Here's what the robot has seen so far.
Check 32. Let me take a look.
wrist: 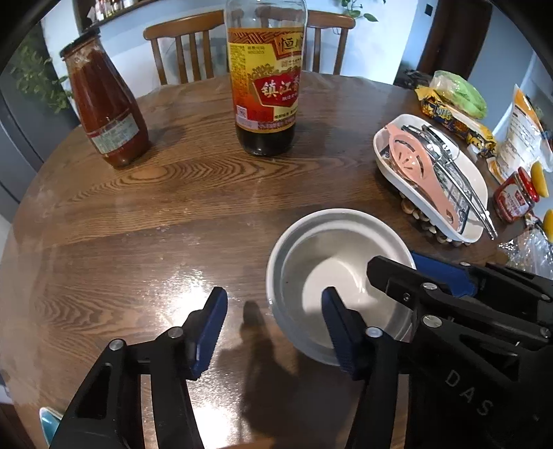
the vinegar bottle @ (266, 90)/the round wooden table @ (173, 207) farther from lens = The round wooden table
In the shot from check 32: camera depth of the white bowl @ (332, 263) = 0.155 m
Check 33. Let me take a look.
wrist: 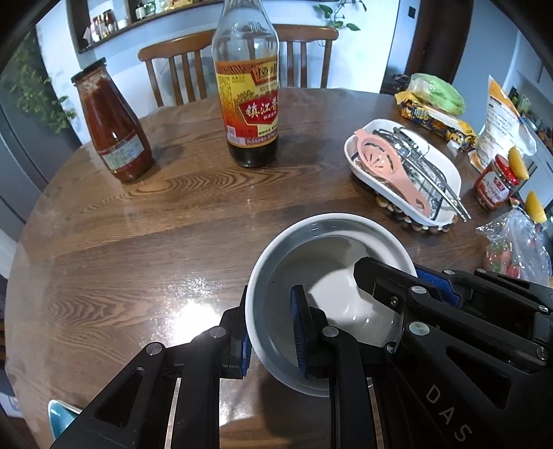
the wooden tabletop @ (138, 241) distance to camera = 0.203 m
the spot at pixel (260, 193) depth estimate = 0.233 m
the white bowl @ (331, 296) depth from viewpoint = 0.125 m
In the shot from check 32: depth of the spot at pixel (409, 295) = 0.081 m
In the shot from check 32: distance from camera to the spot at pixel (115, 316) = 0.138 m
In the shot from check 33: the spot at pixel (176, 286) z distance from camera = 0.180 m
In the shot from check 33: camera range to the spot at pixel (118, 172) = 0.223 m
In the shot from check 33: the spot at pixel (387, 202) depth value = 0.217 m
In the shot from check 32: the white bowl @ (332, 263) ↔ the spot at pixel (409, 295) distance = 0.076 m
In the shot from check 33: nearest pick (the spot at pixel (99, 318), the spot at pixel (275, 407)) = The spot at pixel (275, 407)
